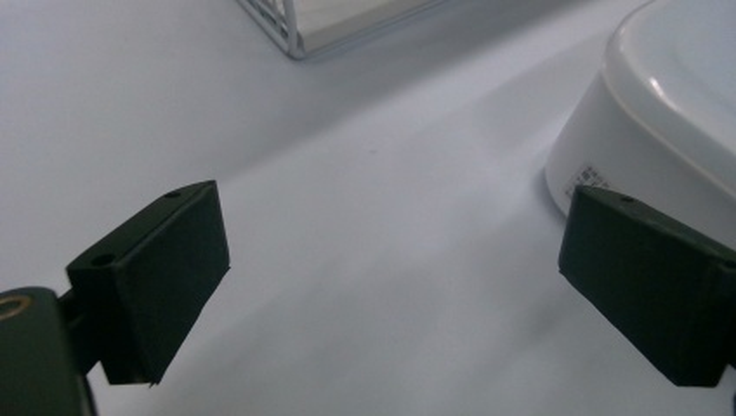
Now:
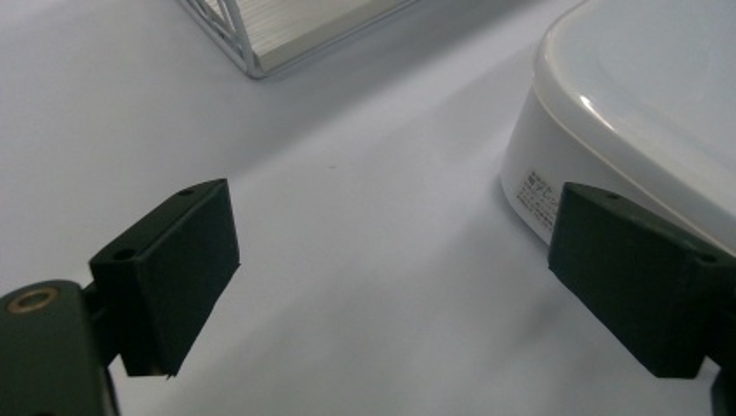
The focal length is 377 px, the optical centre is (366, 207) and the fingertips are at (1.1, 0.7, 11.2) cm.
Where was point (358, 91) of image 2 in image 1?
[402, 78]
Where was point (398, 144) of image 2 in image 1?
[441, 133]
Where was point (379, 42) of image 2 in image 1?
[425, 31]
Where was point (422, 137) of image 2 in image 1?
[466, 128]
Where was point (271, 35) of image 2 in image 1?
[318, 16]
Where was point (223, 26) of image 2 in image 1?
[267, 5]
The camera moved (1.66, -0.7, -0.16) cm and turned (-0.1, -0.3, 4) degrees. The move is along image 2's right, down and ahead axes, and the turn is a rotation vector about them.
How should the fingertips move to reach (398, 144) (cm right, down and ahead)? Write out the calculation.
Same point in image 1: (441, 133)
Lens distortion: small
Without the rotation = (441, 133) rotated by (0.1, 0.3, -4) degrees = (438, 127)
Disparity in x = 438 - 398 = 40 px
Pixels from centre = 438 - 366 = 72 px
Depth = (focal length × move right - pixels from centre × move ahead) / disparity = (377 × 1.66 - 72 × (-0.16)) / 40 = (625.82 - (-11.52)) / 40 = 637.34 / 40 = 15.9 cm
Right of the camera = (x - centre x) × depth / focal length = (398 - 366) × 15.9 / 377 = 1.3 cm
Down from the camera = (y - centre y) × depth / focal length = (144 - 207) × 15.9 / 377 = -2.7 cm
From the fingertips = (right, down, depth) - fingertips = (1.3, -2.7, 15.9) - (1.1, 0.7, 11.2) = (0.2, -3.4, 4.7) cm
Between the fingers? no
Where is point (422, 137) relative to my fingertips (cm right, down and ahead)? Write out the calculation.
Same point in image 1: (466, 128)
Lens distortion: small
Without the rotation = (466, 128) rotated by (0.1, 0.3, -4) degrees = (462, 120)
Disparity in x = 462 - 422 = 40 px
Pixels from centre = 462 - 366 = 96 px
Depth = (focal length × move right - pixels from centre × move ahead) / disparity = (377 × 1.66 - 96 × (-0.16)) / 40 = (625.82 - (-15.36)) / 40 = 641.18 / 40 = 16.0 cm
Right of the camera = (x - centre x) × depth / focal length = (422 - 366) × 16.0 / 377 = 2.4 cm
Down from the camera = (y - centre y) × depth / focal length = (137 - 207) × 16.0 / 377 = -3.0 cm
From the fingertips = (right, down, depth) - fingertips = (2.4, -3.0, 16.0) - (1.1, 0.7, 11.2) = (1.3, -3.7, 4.8) cm
Between the fingers? no
